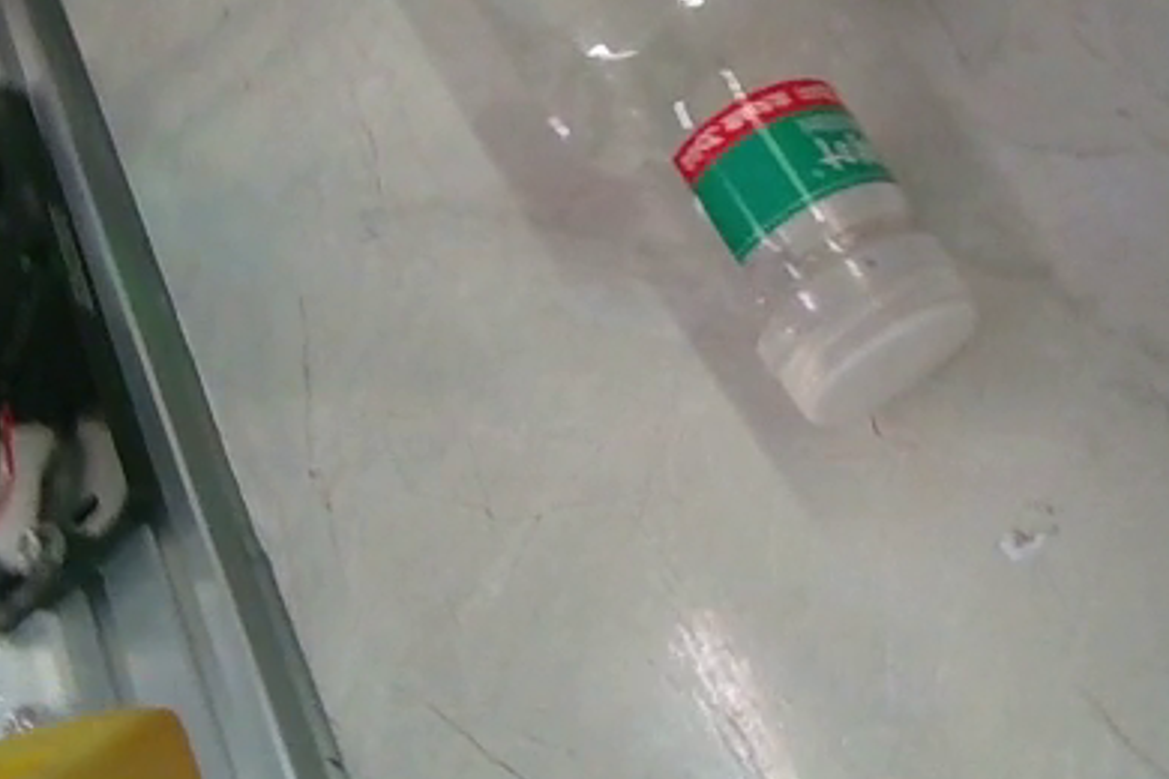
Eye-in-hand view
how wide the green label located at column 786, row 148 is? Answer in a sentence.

From the image, the width of the green label located at column 786, row 148 is estimated at 34 millimetres.

